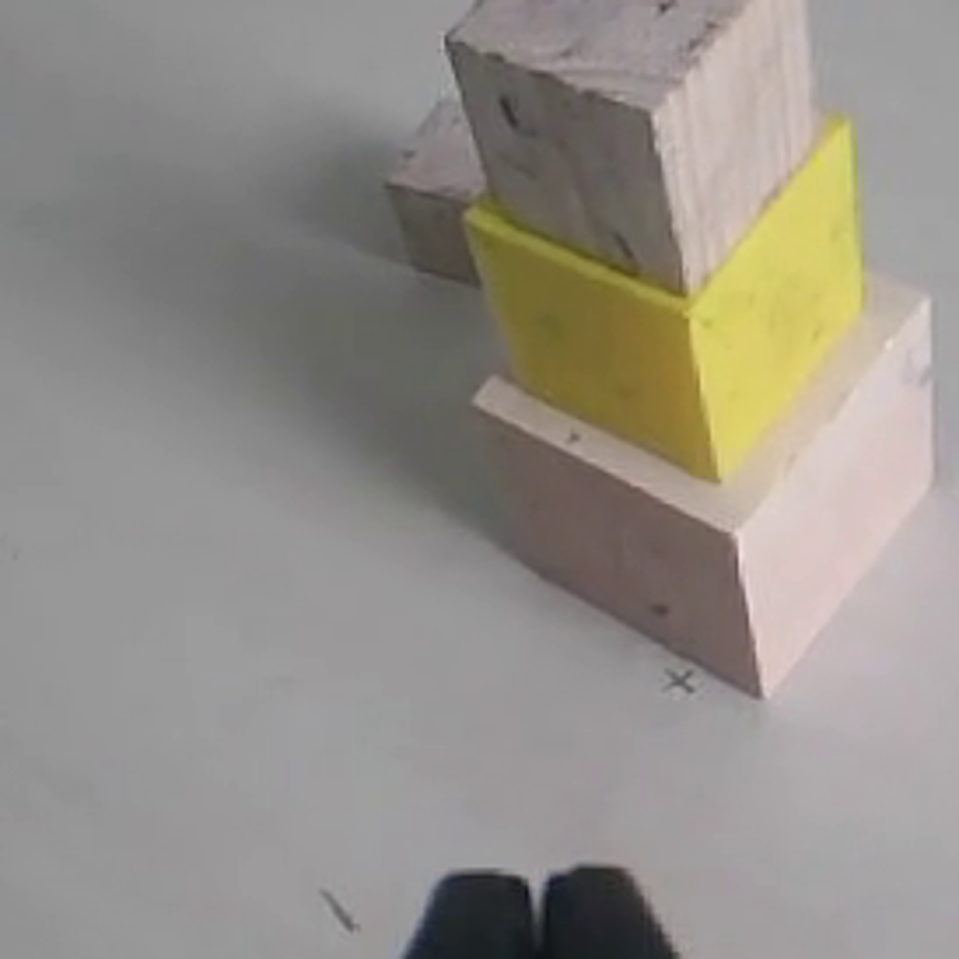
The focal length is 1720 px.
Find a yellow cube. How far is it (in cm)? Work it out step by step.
Pixel: (680, 376)
Edges: (511, 360), (863, 280)
Apparent span = √((863 − 511)² + (360 − 280)²) = 361 px
Actual span ≈ 8.3 cm
Depth = focal length × actual span / apparent span = 1720 × 8.3 / 361 = 39.5 cm
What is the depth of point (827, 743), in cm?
43.9
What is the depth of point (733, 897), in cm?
42.2
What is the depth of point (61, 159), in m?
0.63
